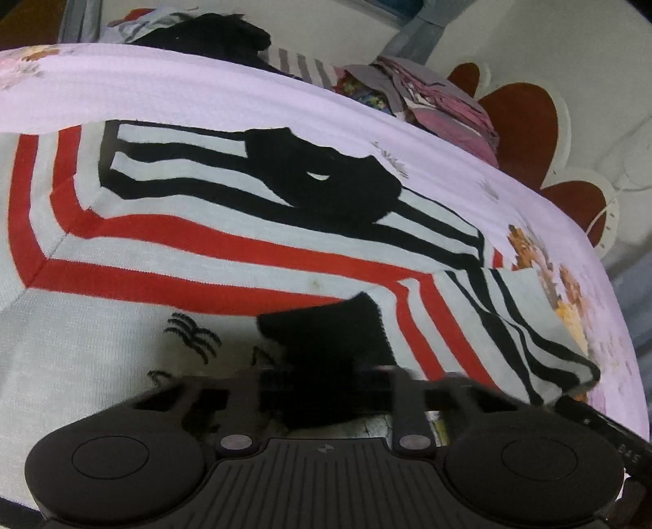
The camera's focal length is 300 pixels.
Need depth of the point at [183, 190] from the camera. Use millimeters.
179 mm
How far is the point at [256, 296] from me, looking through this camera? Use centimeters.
16.8 cm
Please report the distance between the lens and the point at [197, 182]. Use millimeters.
187 mm
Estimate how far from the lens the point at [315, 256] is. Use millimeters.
202 mm
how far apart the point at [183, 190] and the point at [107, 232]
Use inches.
2.3 in
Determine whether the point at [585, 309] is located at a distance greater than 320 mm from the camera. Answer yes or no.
yes
